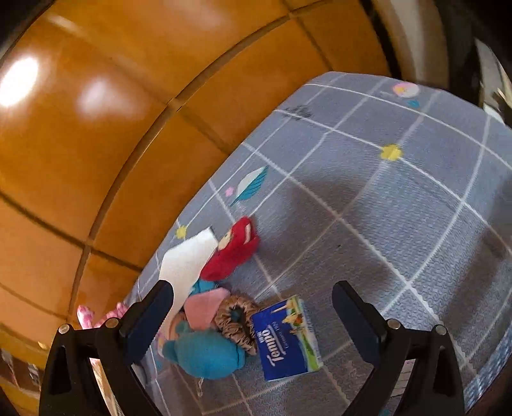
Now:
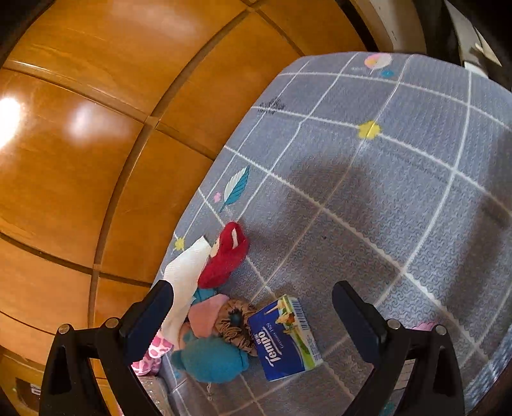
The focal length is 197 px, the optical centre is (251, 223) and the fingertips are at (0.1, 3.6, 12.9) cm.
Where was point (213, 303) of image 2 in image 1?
[213, 296]
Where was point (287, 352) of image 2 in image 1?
[292, 352]
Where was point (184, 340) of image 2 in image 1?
[176, 330]
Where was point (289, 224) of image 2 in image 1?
[303, 228]
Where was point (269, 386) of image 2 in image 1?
[263, 386]
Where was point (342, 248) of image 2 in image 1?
[354, 257]
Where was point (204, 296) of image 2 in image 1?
[203, 288]
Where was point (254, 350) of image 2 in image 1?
[253, 348]
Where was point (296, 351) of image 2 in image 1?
[301, 352]
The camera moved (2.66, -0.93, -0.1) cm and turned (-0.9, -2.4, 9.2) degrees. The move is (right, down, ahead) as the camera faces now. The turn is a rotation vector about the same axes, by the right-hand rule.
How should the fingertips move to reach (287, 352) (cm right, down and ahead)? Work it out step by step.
Match in image 1: (292, 352)
Lens distortion: too large to triangulate
Depth by eye ≈ 14.0 cm
Right of the camera ≈ 3.1 cm
Down from the camera ≈ 11.0 cm
From the fingertips = (right, down, depth) − fingertips = (3.1, 11.0, 14.0) − (0.1, 3.6, 12.9) = (3.0, 7.4, 1.1) cm
Between the fingers? no
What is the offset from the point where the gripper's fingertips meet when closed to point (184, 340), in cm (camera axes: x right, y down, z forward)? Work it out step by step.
Match in image 1: (176, 330)
Lens distortion: too large to triangulate
Depth by eye ≈ 22.6 cm
Right of the camera ≈ -9.3 cm
Down from the camera ≈ 16.2 cm
From the fingertips = (right, down, depth) − fingertips = (-9.3, 16.2, 22.6) − (0.1, 3.6, 12.9) = (-9.4, 12.6, 9.7) cm
Between the fingers? no
